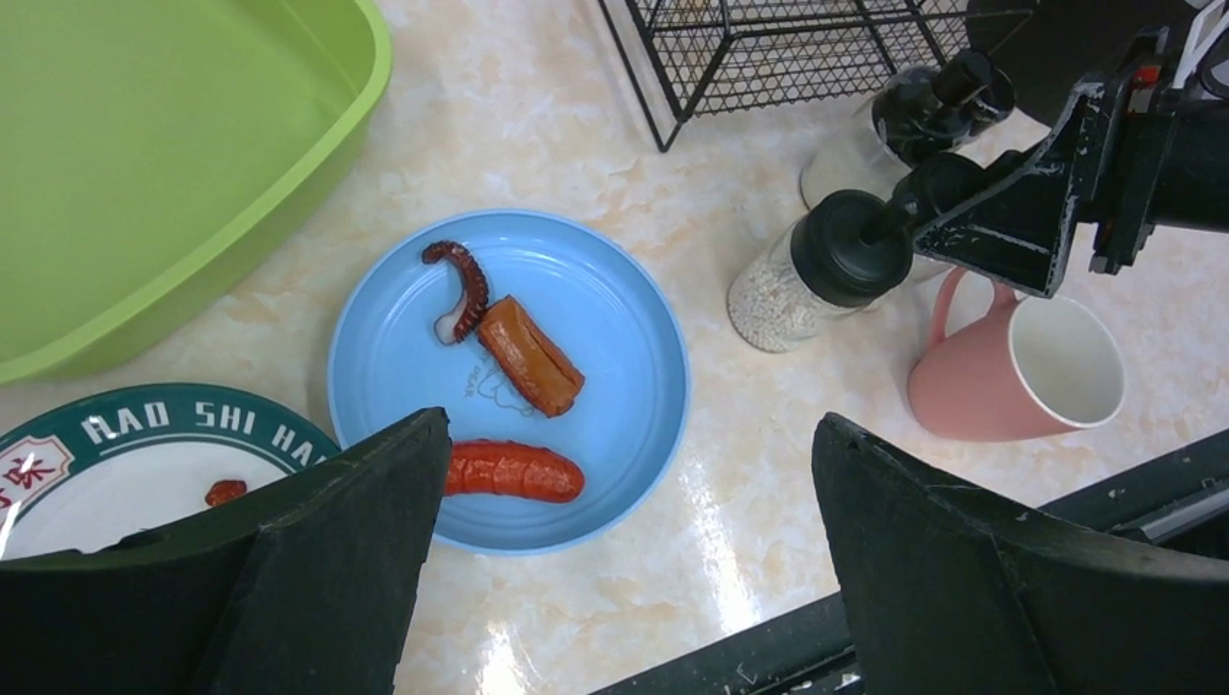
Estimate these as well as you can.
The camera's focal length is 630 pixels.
How wide does the black-lidded jar @ (825, 271) measure?
a. 56 mm
b. 588 mm
c. 123 mm
d. 269 mm
Answer:
a
Say which is more distant from the camera: the blue plate @ (586, 290) or the sausage @ (513, 469).
a. the blue plate
b. the sausage
Answer:
a
What distance separates the pink mug from the camera?
a. 548 mm
b. 341 mm
Answer:
b
